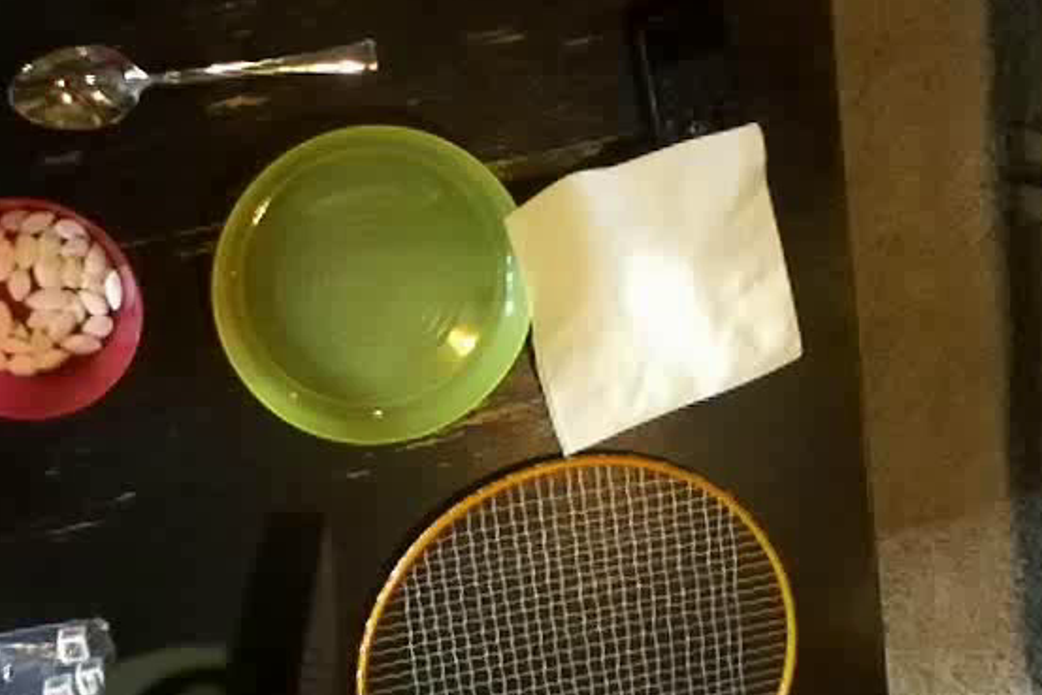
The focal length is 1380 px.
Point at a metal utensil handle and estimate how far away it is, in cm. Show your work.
Position in the image: (349, 59)
Opposite edges: (173, 86), (376, 54)
Apparent span = √((376 - 173)² + (86 - 54)²) = 206 px
Real span ≈ 11.2 cm
Depth = focal length · real span / apparent span = 1380 · 11.2 / 206 = 75.0 cm
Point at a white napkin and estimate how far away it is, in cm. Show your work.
Position in the image: (641, 238)
Opposite edges: (534, 324), (780, 253)
Apparent span = √((780 - 534)² + (324 - 253)²) = 256 px
Real span ≈ 15.3 cm
Depth = focal length · real span / apparent span = 1380 · 15.3 / 256 = 82.5 cm
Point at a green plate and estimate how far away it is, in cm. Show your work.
Position in the image: (366, 275)
Opposite edges: (342, 131), (391, 441)
Apparent span = √((391 - 342)² + (441 - 131)²) = 314 px
Real span ≈ 18.3 cm
Depth = focal length · real span / apparent span = 1380 · 18.3 / 314 = 80.4 cm
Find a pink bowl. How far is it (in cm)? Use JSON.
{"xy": [55, 394], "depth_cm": 77.3}
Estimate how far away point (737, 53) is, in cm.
79.7
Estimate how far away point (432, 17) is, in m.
0.764
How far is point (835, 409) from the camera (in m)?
0.880
